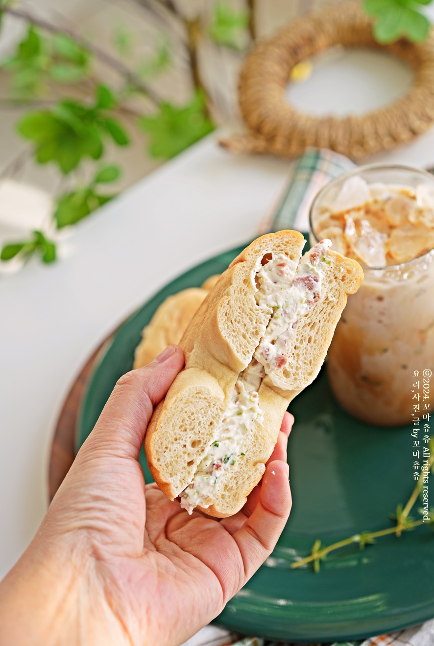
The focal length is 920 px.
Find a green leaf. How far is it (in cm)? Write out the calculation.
Location: (177, 127)
Edges: (150, 143), (204, 110)
Span in pixels = sqrt((204 - 150)^2 + (143 - 110)^2) = 63 px
True span: about 4.3 cm
Distance = focal length * true span / span in pixels = 920 * 4.3 / 63 = 62.8 cm
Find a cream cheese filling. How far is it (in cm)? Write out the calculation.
Location: (267, 357)
Edges: (189, 513), (325, 240)
Span in pixels = sqrt((325 - 189)^2 + (513 - 240)^2) = 305 px
True span: about 10.6 cm
Distance = focal length * true span / span in pixels = 920 * 10.6 / 305 = 32.0 cm
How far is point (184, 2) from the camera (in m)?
0.871
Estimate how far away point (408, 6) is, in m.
0.504
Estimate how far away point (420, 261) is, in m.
0.346
